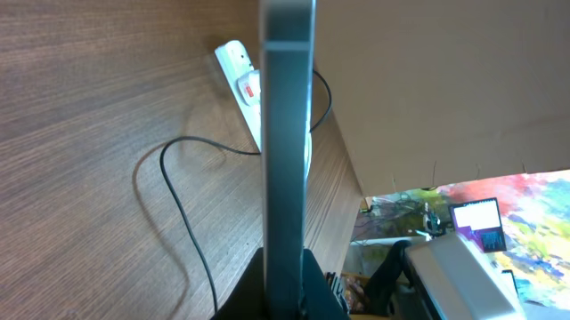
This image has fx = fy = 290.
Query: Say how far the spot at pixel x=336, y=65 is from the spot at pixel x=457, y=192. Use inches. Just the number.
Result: 77.1
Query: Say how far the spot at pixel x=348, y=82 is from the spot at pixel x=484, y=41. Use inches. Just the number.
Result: 12.7
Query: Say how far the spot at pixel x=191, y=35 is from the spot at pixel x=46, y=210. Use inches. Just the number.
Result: 11.8
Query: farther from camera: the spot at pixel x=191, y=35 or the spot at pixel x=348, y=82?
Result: spot at pixel x=348, y=82
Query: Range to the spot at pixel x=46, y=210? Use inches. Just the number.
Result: 9.5
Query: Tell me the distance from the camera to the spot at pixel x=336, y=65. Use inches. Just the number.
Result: 31.7
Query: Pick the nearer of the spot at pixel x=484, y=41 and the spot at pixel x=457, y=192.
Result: spot at pixel x=484, y=41
